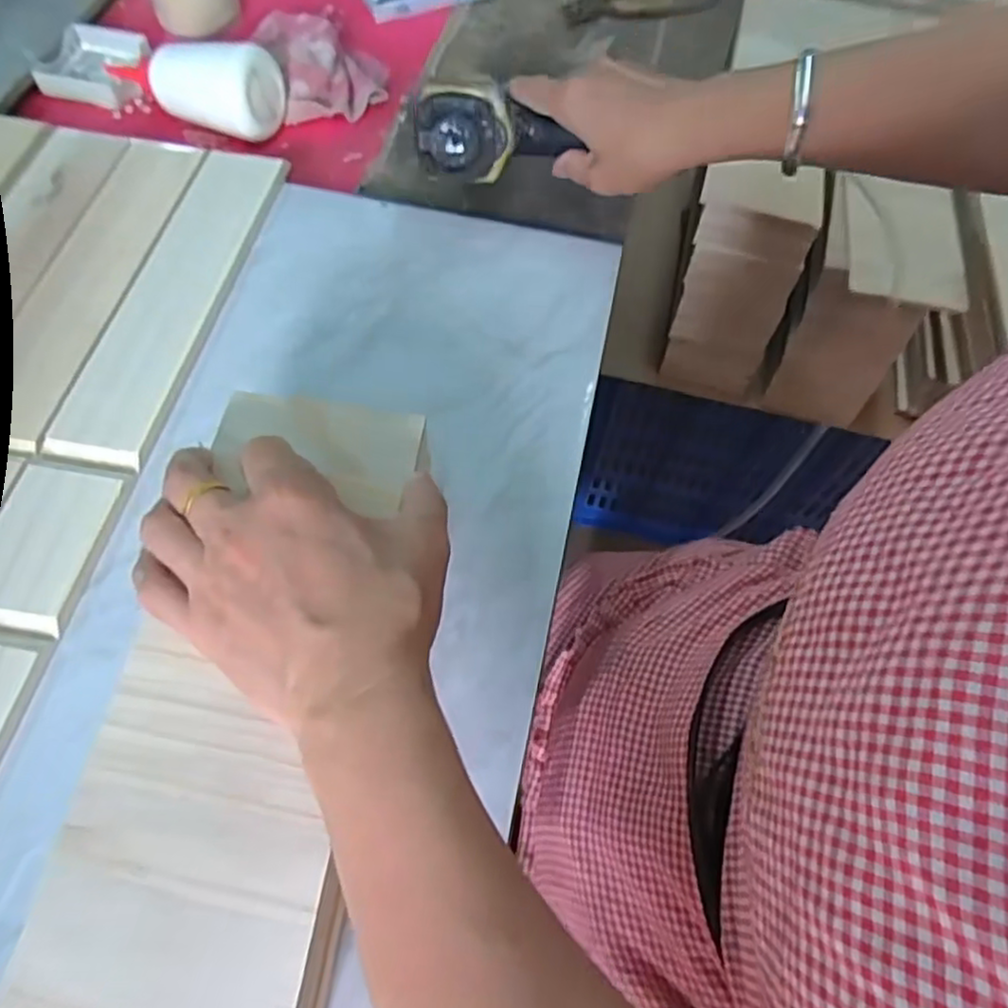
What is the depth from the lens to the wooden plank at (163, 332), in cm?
44.5
